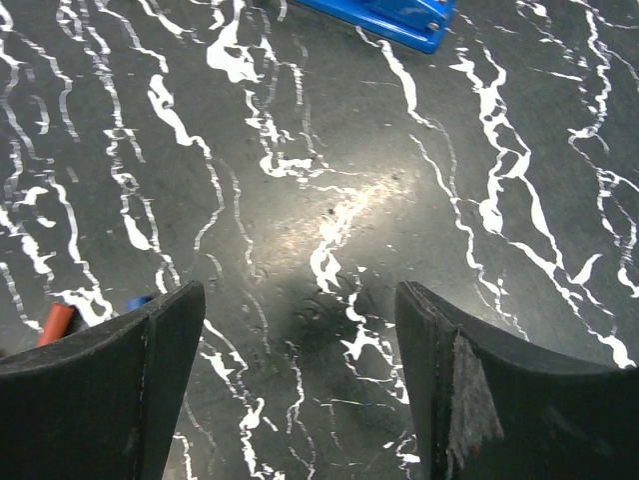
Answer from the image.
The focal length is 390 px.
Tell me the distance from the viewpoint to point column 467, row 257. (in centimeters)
about 23.9 cm

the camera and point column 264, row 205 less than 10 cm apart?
nope

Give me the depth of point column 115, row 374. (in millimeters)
about 81 mm

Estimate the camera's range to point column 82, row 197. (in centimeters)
about 25.9 cm

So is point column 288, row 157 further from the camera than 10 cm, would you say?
yep

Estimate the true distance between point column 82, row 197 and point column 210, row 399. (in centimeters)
about 15.7 cm

